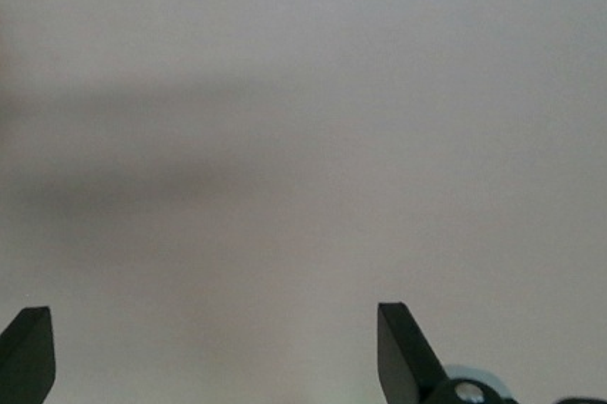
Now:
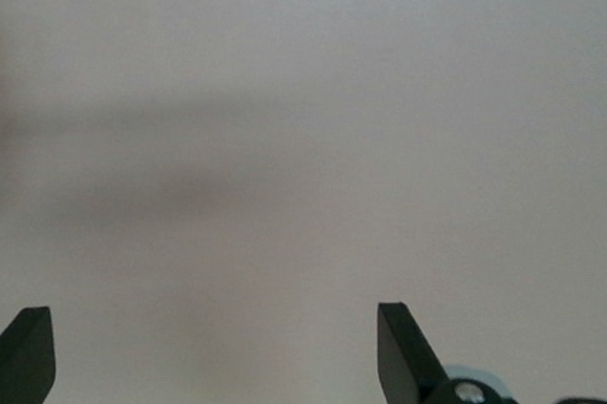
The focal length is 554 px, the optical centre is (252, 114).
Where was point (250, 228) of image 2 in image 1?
[251, 212]
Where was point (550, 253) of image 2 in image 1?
[556, 241]
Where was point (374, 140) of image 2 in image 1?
[379, 123]
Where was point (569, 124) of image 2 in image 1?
[579, 110]
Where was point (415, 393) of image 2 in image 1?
on the gripper
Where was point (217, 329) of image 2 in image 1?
[217, 313]
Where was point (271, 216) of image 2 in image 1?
[273, 200]
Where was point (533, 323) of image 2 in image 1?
[537, 311]
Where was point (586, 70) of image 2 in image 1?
[599, 55]
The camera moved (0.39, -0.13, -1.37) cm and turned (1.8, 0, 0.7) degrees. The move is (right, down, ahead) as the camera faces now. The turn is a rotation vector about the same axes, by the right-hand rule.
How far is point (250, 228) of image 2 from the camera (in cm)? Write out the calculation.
Match in image 1: (251, 212)
Lens distortion: small
With the camera's turn undone = (251, 212) rotated by (-1.8, 0, -0.7) degrees = (252, 230)
Parallax in x = 252 - 250 = 2 px, too small to triangulate
Estimated depth ~ 62.8 cm
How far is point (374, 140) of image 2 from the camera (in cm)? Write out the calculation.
Match in image 1: (379, 123)
Lens distortion: small
With the camera's turn undone = (379, 123) rotated by (-1.8, 0, -0.7) degrees = (379, 139)
Parallax in x = 379 - 374 = 5 px, too small to triangulate
Estimated depth ~ 60.3 cm
